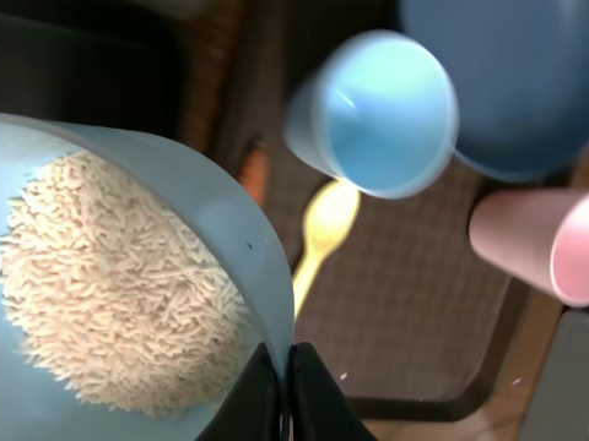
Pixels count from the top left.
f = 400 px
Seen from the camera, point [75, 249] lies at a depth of 0.120 m.
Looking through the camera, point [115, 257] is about 0.121 m away.
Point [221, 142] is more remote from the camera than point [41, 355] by 0.122 m.
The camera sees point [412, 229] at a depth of 0.315 m.
